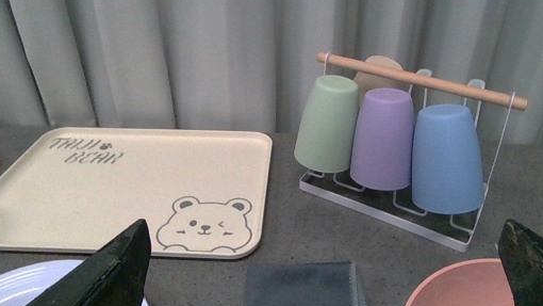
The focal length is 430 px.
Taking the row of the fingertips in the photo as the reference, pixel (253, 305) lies below it.
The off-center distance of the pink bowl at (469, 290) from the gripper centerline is 15 cm right.
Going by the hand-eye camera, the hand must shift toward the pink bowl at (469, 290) down.
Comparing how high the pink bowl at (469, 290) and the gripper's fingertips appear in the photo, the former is lower.
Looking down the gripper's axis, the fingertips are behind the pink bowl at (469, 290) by 17 cm.
